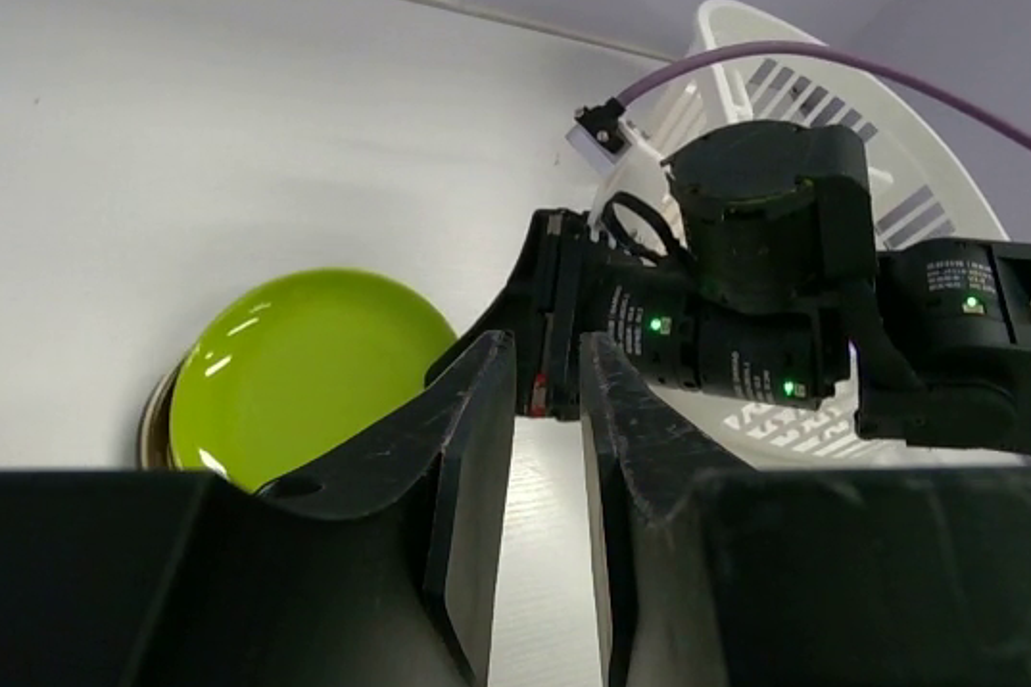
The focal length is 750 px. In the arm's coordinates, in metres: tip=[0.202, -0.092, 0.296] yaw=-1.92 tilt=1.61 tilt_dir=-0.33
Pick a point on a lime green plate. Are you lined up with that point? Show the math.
Lime green plate: at (323, 352)
Spot straight below the gripper: (260, 670)
Gap right in the picture ~ -0.010 m (as if seen from straight overhead; perspective puts the point's pixel right of the landing spot)
Gap up in the picture ~ 0.160 m
Picture right, in the arm's axes = (cos(yaw), sin(yaw)) = (cos(-1.92), sin(-1.92)) = (-0.342, -0.940)
Picture up, in the arm's axes = (-sin(yaw), cos(yaw)) = (0.940, -0.342)
Move = gap right * picture right + gap up * picture up = -0.010 * (-0.342, -0.940) + 0.160 * (0.940, -0.342) = (0.154, -0.045) m
Target = tip + move = (0.202, -0.092) + (0.154, -0.045) = (0.356, -0.137) m
Length of the move = sqrt(0.154**2 + (-0.045)**2) = 0.160 m
Lined up (within 0.02 m)? 0.160 >= 0.02, so no
